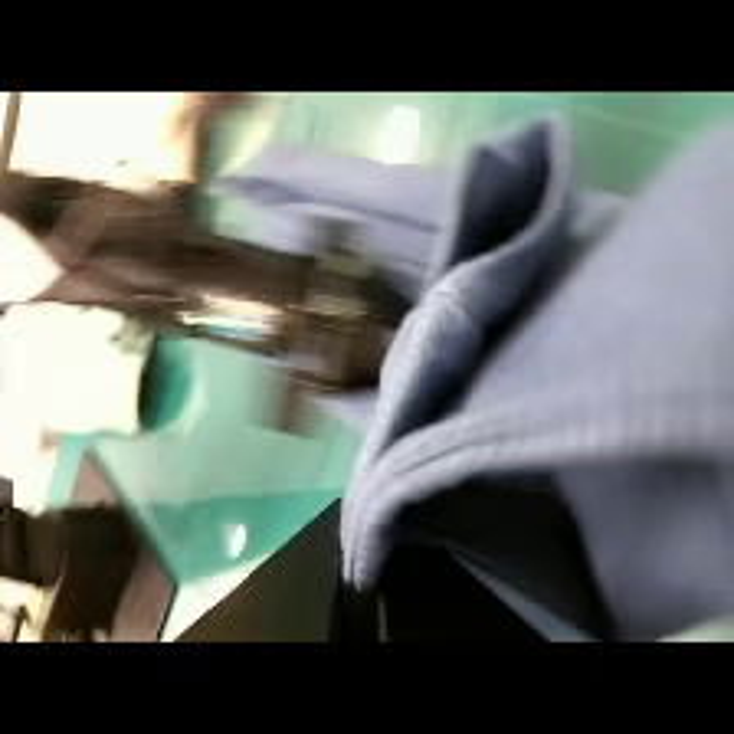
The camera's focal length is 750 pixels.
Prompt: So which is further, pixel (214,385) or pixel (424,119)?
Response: Pixel (214,385)

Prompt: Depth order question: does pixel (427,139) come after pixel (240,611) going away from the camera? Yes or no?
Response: Yes

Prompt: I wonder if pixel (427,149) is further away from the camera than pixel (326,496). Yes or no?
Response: No

